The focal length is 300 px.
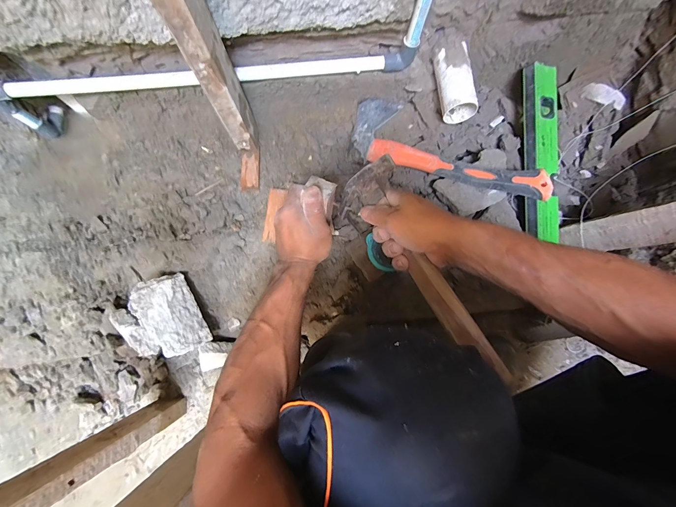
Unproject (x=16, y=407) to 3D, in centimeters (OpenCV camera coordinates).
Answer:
(-62.8, 30.1, 59.0)

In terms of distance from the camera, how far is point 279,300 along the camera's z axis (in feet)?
1.22

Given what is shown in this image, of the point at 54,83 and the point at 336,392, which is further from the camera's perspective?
the point at 54,83

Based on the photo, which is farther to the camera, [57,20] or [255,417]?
[57,20]

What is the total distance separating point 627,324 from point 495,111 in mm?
510

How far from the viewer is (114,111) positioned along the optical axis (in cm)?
60.3

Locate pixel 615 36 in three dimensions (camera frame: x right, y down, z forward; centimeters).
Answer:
(50.1, -39.1, 54.4)

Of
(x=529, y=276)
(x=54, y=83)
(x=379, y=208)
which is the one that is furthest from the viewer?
(x=54, y=83)

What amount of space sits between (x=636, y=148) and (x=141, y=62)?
37.65 inches

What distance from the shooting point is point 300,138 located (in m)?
0.65

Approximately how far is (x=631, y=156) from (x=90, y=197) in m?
1.12

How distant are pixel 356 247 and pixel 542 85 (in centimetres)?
47.0

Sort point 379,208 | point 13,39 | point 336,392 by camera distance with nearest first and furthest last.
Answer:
1. point 336,392
2. point 379,208
3. point 13,39

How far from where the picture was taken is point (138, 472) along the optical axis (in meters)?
0.58

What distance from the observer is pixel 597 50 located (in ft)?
1.86

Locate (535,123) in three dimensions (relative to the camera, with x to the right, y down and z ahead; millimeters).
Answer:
(366, -242, 560)

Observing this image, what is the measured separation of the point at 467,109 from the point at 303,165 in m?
0.34

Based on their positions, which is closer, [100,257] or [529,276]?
[529,276]

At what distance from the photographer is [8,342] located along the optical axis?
0.58 meters

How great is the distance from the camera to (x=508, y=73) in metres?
0.61

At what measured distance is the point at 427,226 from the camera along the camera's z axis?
0.34 m

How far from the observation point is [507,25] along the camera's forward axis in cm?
52.5
